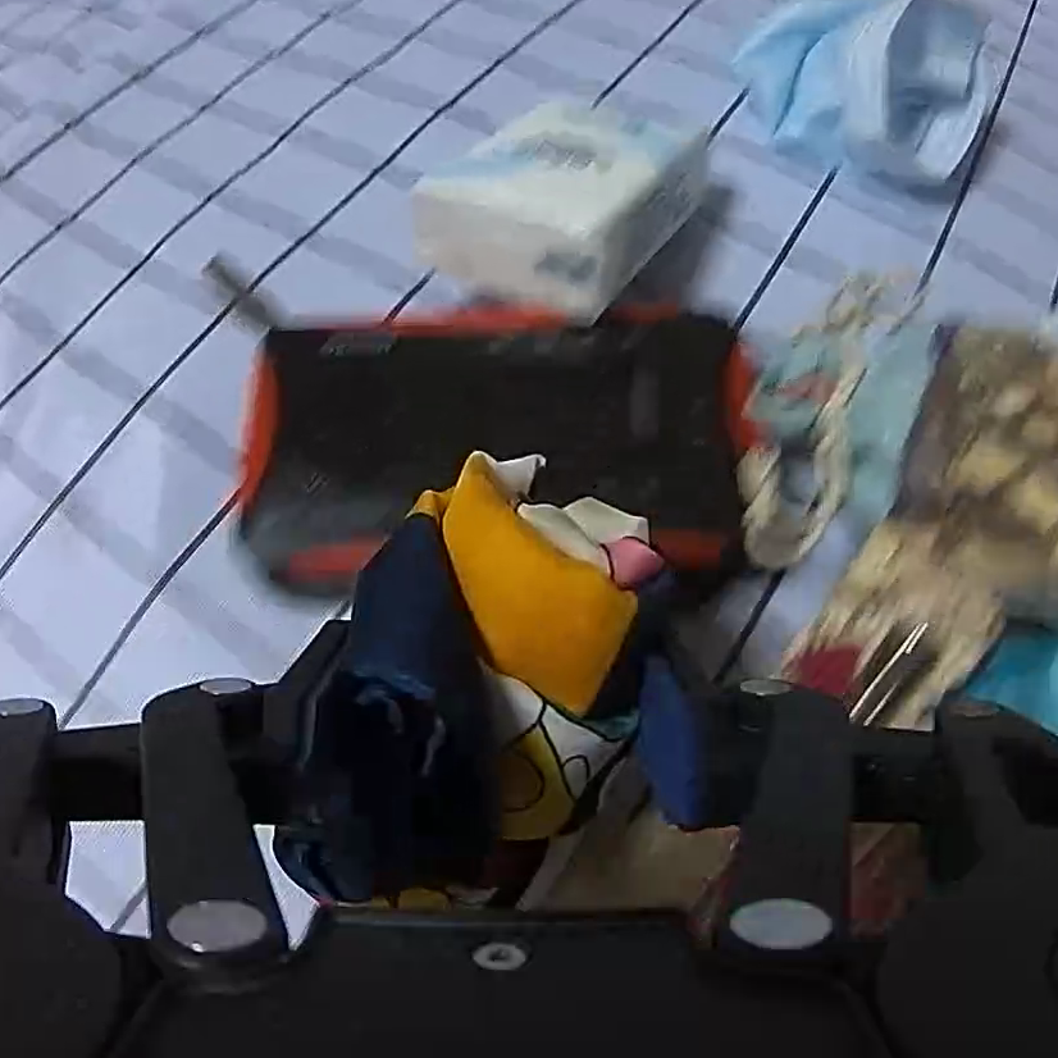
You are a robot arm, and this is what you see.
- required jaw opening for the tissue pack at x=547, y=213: 6.3 centimetres.
